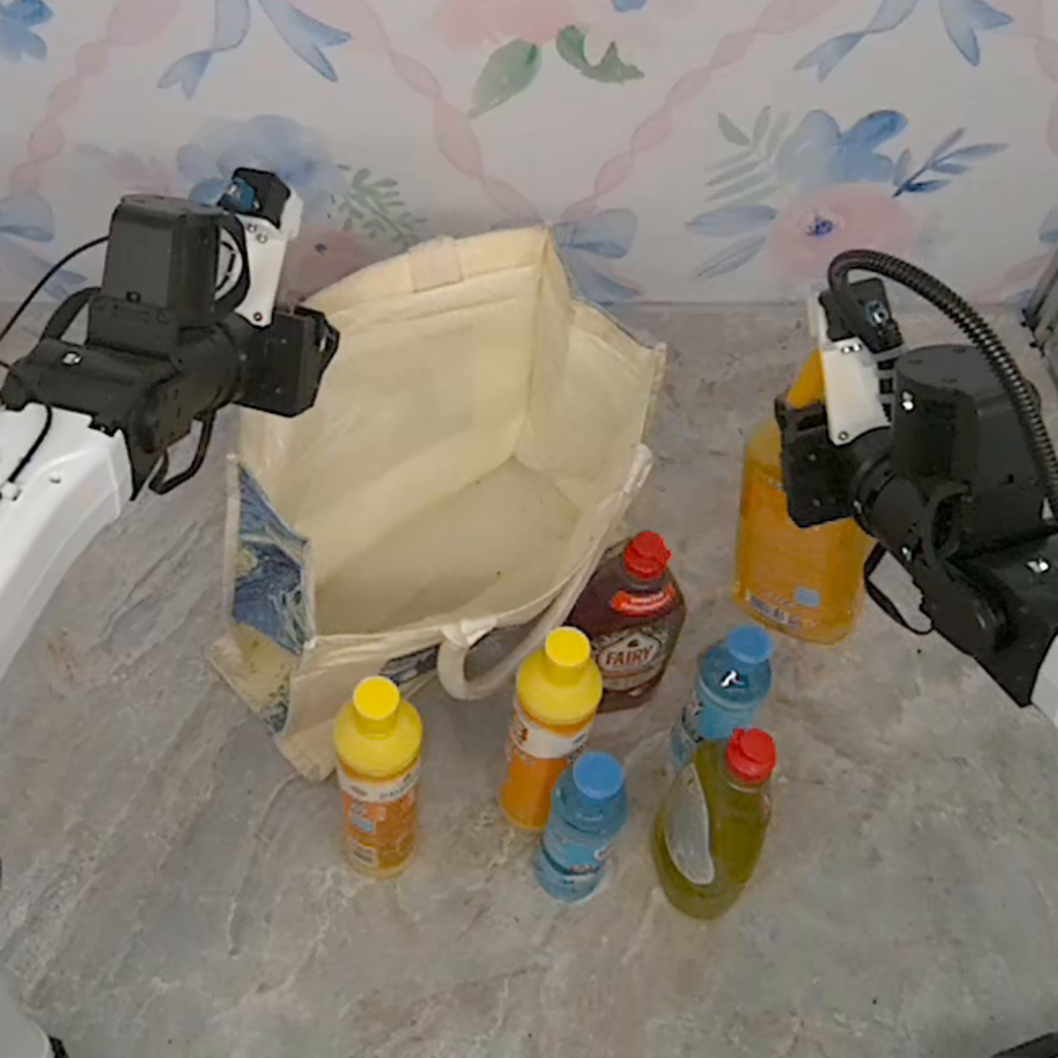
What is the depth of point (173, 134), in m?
1.11
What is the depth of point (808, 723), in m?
0.96
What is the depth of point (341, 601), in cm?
103.6
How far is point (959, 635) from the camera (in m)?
0.59
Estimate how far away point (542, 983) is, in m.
0.84
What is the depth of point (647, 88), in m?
1.08
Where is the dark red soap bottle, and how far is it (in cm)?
(632, 625), 87.2 cm
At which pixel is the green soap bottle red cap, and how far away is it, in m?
(712, 827), 0.782 m
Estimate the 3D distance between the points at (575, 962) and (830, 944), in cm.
18.1
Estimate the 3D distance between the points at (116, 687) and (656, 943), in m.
0.45
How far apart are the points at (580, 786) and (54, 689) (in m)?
0.45
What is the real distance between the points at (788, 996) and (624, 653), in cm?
25.4
